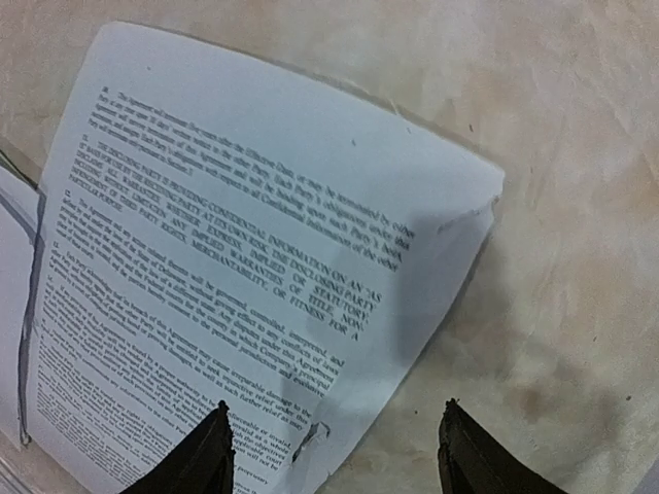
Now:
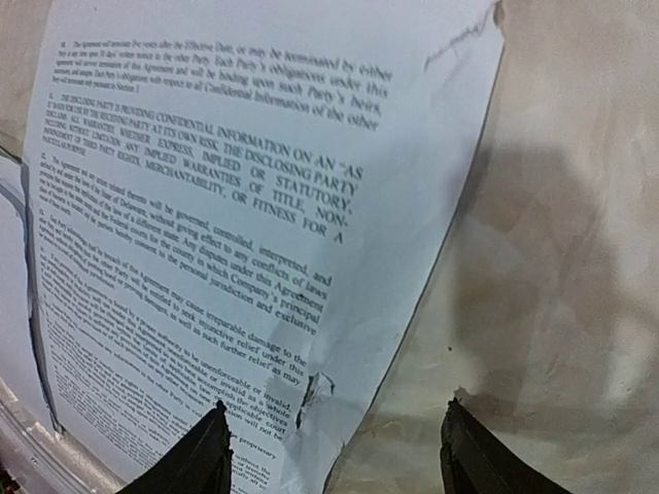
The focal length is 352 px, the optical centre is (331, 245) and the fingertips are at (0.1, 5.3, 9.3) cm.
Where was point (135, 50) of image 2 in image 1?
[192, 133]
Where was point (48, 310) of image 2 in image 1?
[46, 334]
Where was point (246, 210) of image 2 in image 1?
[284, 303]
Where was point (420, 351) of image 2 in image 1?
[395, 413]
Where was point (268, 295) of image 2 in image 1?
[290, 366]
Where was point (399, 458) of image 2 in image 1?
[366, 486]
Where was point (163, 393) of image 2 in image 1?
[168, 426]
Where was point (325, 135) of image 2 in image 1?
[359, 266]
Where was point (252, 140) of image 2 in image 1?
[299, 254]
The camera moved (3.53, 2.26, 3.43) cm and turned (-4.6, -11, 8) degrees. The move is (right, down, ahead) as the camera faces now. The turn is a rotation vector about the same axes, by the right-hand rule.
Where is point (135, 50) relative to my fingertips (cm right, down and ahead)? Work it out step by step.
Match in image 1: (192, 133)
Lens distortion: too large to triangulate
Depth ≈ 10.3 cm
Right of the camera ≈ -7.3 cm
Down from the camera ≈ -7.3 cm
Offset = (right, down, depth) - fingertips = (-7.3, -7.3, 10.3) - (0.1, 5.3, 9.3) = (-7.4, -12.6, 1.0) cm
Is that point where the fingertips would close? no
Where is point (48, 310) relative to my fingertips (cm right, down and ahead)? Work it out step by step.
Match in image 1: (46, 334)
Lens distortion: significant, but it mostly cancels in the depth
Corrected for the turn = (46, 334) rotated by (4.6, 11, -8) degrees = (158, 325)
Shift in x = 158 - 48 = 110 px
Pixels from centre = 158 - 331 = -173 px
Depth = (focal length · move right - pixels from centre · move ahead) / shift = (352 · 3.53 - (-173) · 3.43) / 110 = (1242.56 - (-593.39)) / 110 = 1835.95 / 110 = 16.7 cm
Right of the camera ≈ -17.5 cm
Down from the camera ≈ 4.0 cm
Offset = (right, down, depth) - fingertips = (-17.5, 4.0, 16.7) - (0.1, 5.3, 9.3) = (-17.6, -1.3, 7.4) cm
Is that point where the fingertips would close? no
